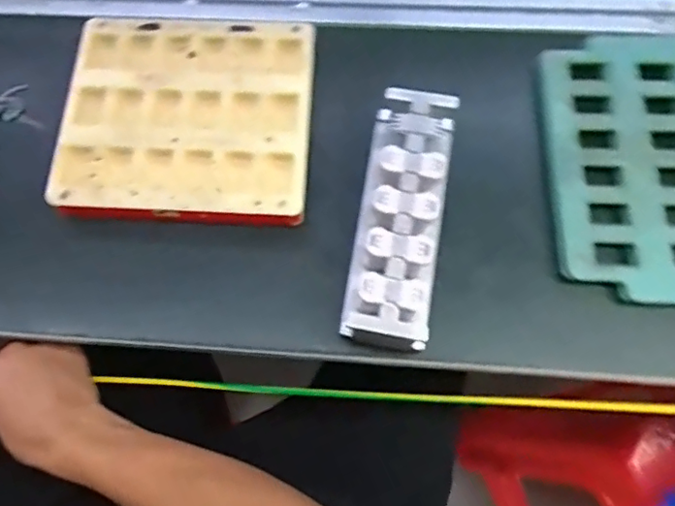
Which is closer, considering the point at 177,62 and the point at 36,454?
the point at 36,454

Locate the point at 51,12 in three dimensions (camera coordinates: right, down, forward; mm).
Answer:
(-272, -229, 522)

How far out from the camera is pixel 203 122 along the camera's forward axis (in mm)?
456

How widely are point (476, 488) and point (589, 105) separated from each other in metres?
0.694

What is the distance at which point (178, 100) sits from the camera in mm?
466

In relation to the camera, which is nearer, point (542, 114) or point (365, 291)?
point (365, 291)

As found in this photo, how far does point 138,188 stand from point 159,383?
0.170 m

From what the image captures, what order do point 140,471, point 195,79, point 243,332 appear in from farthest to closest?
point 195,79, point 243,332, point 140,471

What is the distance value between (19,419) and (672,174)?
0.527 metres

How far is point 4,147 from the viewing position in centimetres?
47.5

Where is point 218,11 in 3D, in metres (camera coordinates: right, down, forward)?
(-0.112, -0.227, 0.527)

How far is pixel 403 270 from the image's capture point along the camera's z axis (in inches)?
15.73

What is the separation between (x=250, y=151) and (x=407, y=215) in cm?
13.3

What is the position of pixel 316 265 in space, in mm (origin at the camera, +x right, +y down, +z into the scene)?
(-17, 9, 439)

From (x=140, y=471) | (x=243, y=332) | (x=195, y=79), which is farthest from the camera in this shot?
(x=195, y=79)

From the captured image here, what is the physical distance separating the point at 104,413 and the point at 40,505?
111 millimetres

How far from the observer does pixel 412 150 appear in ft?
1.404

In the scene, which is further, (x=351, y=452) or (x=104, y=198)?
(x=351, y=452)

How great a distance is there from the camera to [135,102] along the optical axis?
0.464 metres

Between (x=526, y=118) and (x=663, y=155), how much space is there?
0.348 feet

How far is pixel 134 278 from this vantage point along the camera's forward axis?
0.436 meters

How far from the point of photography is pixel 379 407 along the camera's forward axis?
49.5cm

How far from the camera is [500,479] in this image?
37.32 inches
